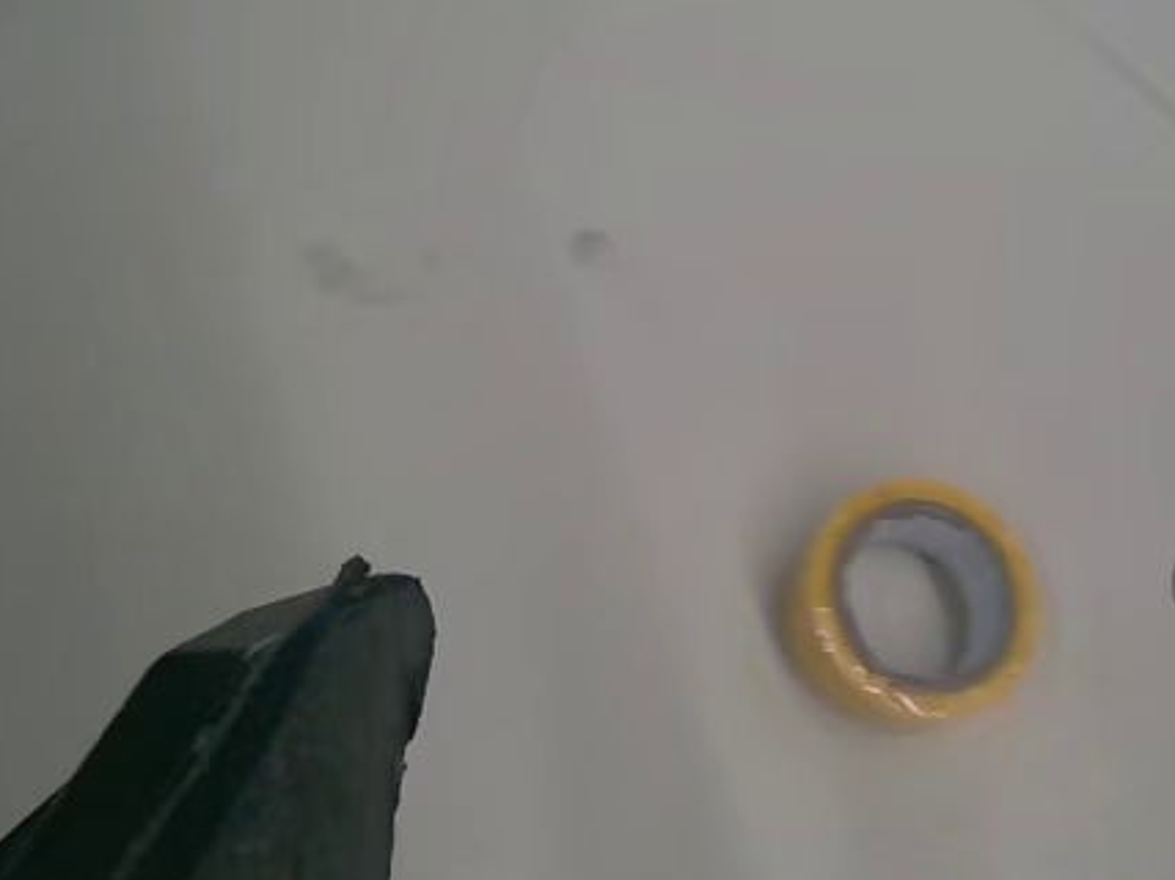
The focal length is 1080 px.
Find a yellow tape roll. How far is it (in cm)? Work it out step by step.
Position in the image: (931, 518)
Edges: (802, 566), (1032, 643)
Size in the image = √((1032 − 802)² + (643 − 566)²) = 243 px
Real size ≈ 4.5 cm
Distance = focal length × real size / size in the image = 1080 × 4.5 / 243 = 20.0 cm
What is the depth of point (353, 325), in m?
0.210
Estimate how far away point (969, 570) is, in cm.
21.1
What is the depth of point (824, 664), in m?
0.197
